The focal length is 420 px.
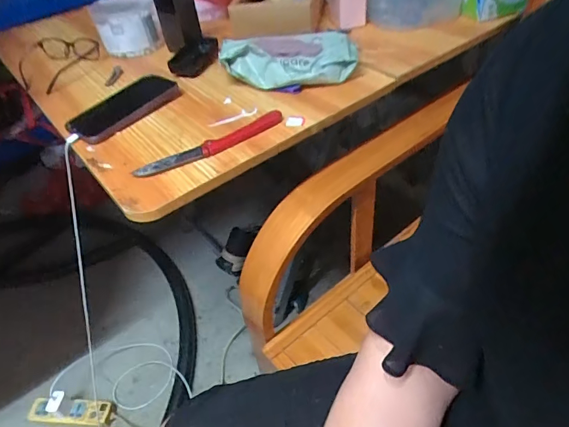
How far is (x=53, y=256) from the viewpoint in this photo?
144.0 cm

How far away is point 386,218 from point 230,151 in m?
0.790

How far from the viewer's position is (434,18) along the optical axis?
73.9 cm

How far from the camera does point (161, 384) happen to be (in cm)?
102.5

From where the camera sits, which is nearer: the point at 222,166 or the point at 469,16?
the point at 222,166

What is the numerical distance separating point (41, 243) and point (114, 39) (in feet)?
2.927

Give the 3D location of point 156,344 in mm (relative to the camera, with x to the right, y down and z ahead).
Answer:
(-332, 342, 1097)

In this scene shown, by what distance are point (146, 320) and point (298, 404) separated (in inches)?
30.90

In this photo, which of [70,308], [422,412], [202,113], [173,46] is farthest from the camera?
[70,308]

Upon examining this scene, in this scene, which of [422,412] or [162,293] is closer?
[422,412]

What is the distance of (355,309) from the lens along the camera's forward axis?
69.4 cm

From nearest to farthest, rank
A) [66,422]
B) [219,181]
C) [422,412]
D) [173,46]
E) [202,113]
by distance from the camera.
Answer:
1. [422,412]
2. [219,181]
3. [202,113]
4. [173,46]
5. [66,422]

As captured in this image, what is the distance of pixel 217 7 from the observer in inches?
33.07

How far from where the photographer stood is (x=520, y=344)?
0.845 feet

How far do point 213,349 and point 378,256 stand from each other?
79.9 cm

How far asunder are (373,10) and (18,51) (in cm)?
75.7

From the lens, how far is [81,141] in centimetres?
57.2

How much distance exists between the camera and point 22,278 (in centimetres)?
141.4

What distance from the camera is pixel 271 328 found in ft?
2.182

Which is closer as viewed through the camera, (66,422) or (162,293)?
(66,422)

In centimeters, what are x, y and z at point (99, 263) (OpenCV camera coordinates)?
(-58.4, 15.7, 132.9)

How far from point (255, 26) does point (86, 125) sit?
1.084 ft

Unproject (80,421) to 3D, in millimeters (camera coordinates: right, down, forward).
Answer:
(-458, 468, 947)
